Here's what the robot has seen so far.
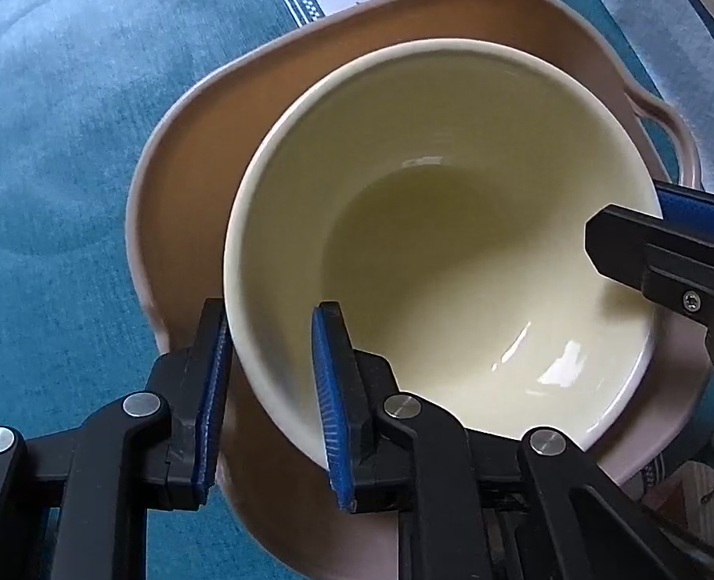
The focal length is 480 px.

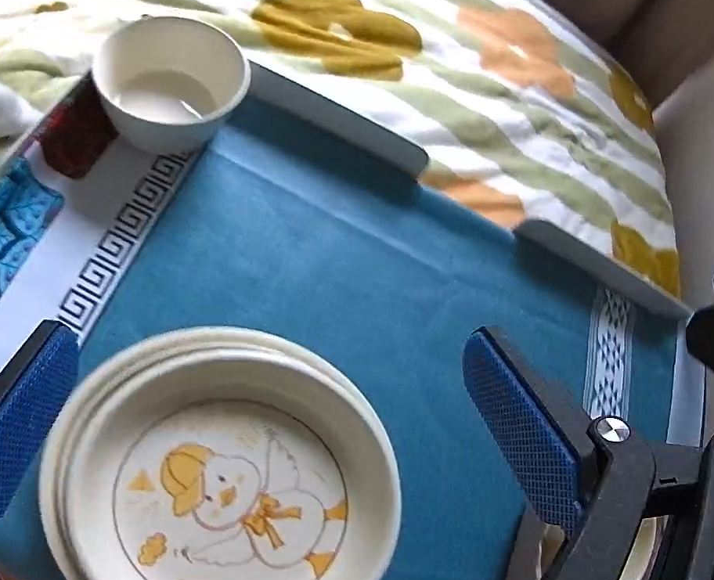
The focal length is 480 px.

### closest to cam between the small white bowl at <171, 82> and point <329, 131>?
The small white bowl at <171, 82>

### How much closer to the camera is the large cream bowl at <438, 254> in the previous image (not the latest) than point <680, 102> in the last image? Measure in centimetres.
96.3 cm

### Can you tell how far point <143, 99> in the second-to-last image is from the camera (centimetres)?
Roughly 18.0 cm

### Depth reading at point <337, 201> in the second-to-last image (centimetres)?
Roughly 14.0 cm

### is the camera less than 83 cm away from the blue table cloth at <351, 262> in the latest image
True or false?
True

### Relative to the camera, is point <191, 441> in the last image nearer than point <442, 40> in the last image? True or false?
True

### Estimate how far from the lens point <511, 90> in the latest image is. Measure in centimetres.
Roughly 85.7 cm

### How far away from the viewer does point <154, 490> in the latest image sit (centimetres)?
Roughly 24.2 cm

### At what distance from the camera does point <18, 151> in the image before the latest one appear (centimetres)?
Roughly 17.4 cm

